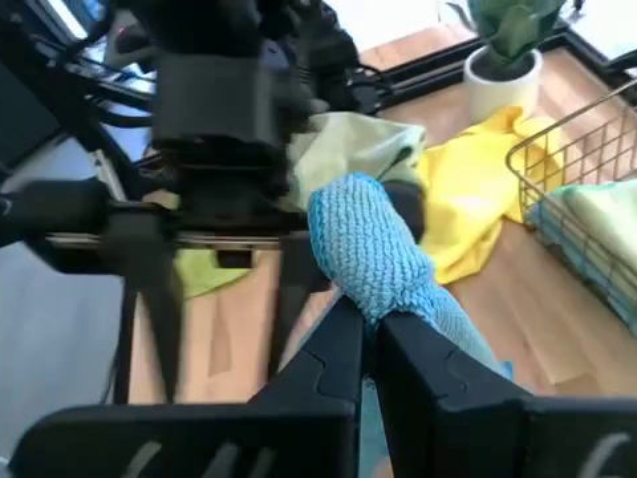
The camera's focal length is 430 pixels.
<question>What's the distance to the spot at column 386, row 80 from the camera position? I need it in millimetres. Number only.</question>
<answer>701</answer>
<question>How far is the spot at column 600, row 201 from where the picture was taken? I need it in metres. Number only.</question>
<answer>0.410</answer>
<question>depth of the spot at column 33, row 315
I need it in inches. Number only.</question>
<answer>72.7</answer>
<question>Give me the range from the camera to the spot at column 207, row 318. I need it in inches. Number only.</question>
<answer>21.6</answer>
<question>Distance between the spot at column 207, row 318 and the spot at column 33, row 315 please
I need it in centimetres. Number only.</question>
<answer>170.0</answer>
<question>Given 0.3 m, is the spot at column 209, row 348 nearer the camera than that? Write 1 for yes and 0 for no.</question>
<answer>0</answer>
